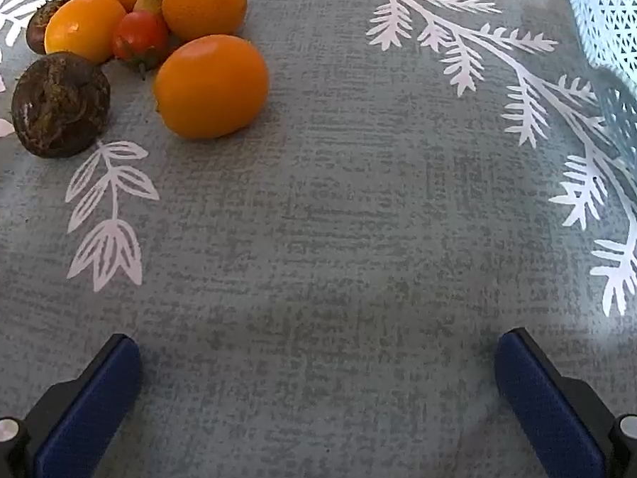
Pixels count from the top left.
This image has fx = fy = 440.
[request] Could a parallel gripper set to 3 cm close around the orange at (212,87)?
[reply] No.
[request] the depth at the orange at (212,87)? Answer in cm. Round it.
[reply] 14
